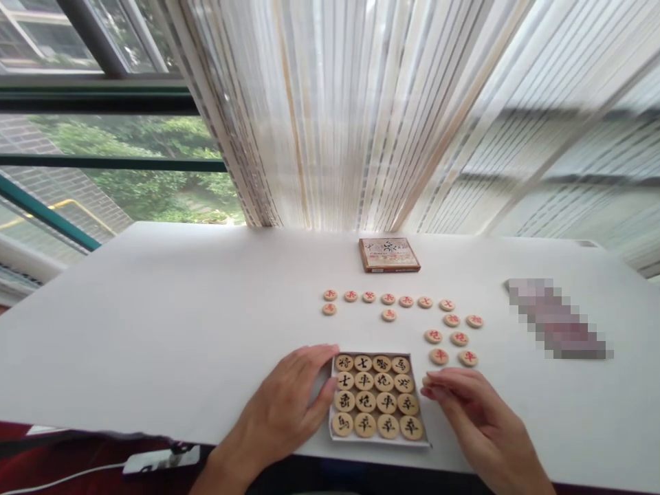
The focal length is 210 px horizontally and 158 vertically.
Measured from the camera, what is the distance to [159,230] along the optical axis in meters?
0.56

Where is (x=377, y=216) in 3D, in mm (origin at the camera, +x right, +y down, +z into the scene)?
(119, -105, 537)

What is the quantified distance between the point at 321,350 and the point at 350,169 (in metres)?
0.41

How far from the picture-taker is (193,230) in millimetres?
556

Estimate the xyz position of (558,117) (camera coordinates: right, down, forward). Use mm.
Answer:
(365, -277, 339)

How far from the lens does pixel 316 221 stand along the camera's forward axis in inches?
22.17

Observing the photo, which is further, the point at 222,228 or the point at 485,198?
the point at 222,228

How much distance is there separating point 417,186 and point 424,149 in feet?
0.31

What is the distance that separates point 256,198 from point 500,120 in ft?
1.62

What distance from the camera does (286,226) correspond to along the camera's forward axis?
0.60 meters

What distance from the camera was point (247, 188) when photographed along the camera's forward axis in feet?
1.54

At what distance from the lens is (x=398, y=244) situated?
0.50 m

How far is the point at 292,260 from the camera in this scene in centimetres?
60.2

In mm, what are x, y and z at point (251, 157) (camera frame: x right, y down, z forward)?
(-145, -219, 389)

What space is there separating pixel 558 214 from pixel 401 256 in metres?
0.46

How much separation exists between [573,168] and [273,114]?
0.59 m

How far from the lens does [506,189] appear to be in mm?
479

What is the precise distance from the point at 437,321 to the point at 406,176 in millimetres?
356

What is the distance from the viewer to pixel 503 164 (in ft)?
1.40
